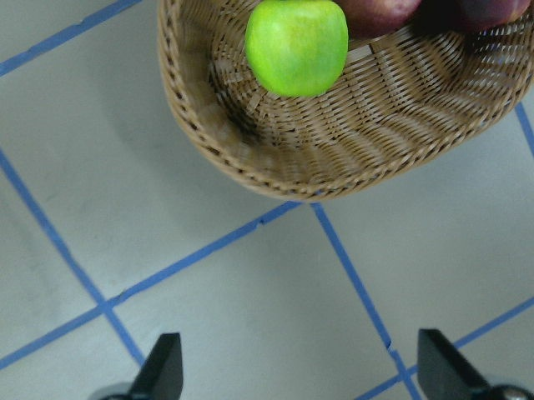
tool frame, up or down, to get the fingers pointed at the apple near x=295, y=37 up
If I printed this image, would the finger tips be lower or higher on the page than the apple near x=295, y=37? lower
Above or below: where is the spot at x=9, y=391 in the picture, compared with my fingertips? below
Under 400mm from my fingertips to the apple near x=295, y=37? yep
